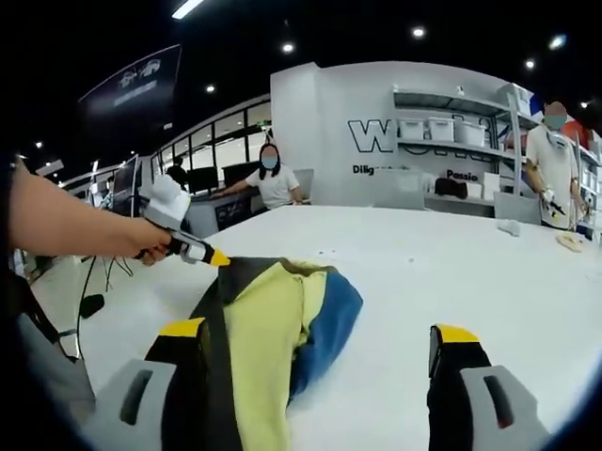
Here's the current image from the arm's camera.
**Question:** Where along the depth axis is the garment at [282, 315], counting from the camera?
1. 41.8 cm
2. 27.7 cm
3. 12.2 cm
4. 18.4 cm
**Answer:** 2

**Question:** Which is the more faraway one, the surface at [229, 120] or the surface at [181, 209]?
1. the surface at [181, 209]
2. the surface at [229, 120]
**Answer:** 2

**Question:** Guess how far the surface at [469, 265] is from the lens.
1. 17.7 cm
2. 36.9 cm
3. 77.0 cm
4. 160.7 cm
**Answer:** 2

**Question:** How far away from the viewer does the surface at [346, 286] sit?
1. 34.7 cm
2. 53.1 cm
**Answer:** 1

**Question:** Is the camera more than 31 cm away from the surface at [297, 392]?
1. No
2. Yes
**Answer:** 1

